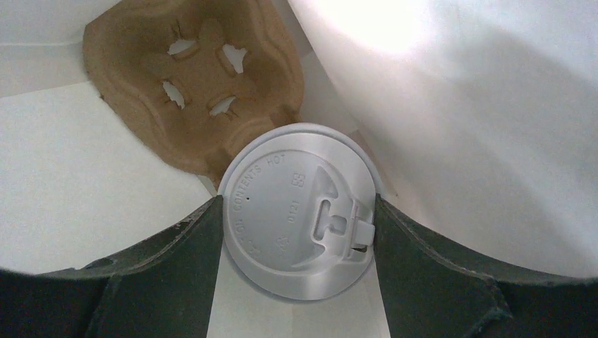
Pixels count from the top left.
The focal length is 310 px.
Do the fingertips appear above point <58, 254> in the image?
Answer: yes
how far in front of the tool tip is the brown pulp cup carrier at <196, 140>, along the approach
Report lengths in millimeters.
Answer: 73
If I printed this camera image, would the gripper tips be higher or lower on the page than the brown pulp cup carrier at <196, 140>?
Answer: lower
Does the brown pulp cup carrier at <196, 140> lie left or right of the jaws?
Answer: left
